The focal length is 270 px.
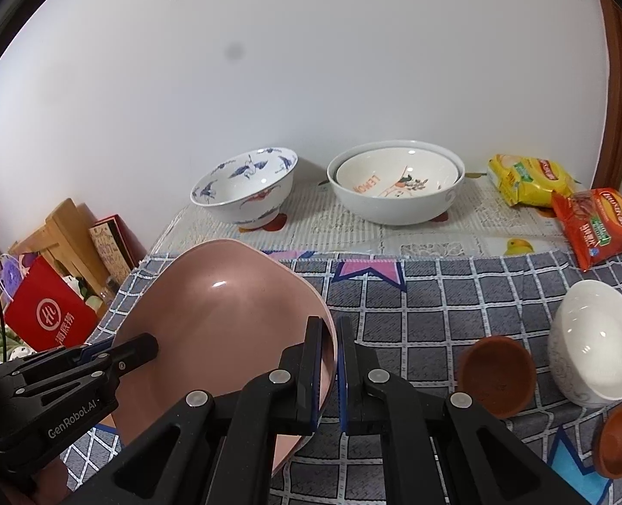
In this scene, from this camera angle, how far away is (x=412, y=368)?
0.668ft

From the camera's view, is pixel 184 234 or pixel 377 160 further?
pixel 184 234

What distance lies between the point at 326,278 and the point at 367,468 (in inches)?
7.89

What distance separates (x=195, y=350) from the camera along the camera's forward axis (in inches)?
5.66

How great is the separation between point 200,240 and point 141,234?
39.2cm

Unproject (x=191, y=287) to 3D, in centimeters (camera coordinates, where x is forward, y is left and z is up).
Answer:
(16.0, 7.8, -2.2)

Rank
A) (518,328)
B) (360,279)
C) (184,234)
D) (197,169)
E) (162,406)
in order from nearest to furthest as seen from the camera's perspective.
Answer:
(162,406)
(518,328)
(360,279)
(184,234)
(197,169)

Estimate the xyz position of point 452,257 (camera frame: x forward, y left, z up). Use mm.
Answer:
(276, -162, -6)

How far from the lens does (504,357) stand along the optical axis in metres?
0.164

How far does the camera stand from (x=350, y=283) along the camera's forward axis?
0.286 m

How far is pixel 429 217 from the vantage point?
0.304m

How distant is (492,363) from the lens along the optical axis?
168 millimetres

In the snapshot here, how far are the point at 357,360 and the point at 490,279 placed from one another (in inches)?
9.44

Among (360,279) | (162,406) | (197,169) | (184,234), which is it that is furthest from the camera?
(197,169)

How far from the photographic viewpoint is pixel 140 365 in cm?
13.2

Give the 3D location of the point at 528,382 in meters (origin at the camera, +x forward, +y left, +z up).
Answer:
(0.136, -0.168, -0.102)

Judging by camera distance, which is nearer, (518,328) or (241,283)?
(241,283)

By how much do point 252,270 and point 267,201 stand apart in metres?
0.227

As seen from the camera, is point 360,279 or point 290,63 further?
point 290,63

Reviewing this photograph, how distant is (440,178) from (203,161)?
17.72 inches

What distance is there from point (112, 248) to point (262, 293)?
75.6 centimetres

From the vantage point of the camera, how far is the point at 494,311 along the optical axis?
8.51 inches

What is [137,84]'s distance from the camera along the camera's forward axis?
1.284 ft
